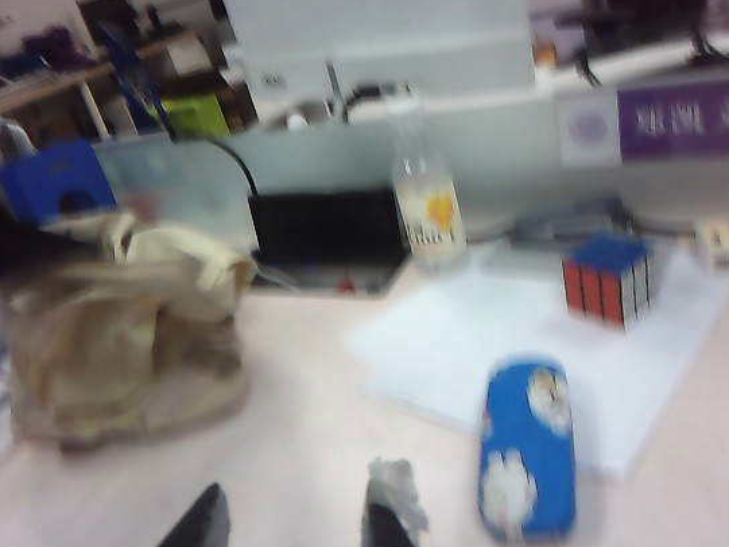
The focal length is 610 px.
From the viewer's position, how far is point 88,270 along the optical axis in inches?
20.43

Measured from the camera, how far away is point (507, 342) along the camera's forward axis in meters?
0.578

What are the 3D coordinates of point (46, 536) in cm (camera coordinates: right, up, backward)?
(-26.2, -21.7, -50.9)

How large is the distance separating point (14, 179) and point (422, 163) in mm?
622

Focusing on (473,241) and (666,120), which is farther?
(473,241)

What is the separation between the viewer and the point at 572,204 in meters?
0.685

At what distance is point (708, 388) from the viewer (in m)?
0.474

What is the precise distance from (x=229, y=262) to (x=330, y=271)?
11.45 inches

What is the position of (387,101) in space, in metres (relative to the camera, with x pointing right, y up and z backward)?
(0.033, 0.245, -0.866)

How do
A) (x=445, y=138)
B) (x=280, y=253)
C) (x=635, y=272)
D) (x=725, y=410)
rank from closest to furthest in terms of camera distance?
(x=725, y=410) < (x=635, y=272) < (x=445, y=138) < (x=280, y=253)

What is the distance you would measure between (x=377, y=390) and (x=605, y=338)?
20.7 cm

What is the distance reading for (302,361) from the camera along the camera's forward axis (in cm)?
63.3

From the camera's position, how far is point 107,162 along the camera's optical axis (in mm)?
1015

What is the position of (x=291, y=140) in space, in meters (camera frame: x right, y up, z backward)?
(-0.099, 0.181, -0.829)

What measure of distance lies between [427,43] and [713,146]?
391mm

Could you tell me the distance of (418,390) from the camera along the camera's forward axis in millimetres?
553

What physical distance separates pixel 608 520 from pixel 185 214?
799mm

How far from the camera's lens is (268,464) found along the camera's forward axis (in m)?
0.518

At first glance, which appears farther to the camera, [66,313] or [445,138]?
[445,138]

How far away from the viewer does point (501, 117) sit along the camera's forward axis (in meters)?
0.685

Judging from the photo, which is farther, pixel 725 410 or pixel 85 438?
pixel 85 438

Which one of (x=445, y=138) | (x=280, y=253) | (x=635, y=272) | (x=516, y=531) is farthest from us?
(x=280, y=253)

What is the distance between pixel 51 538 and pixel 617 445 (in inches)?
17.74
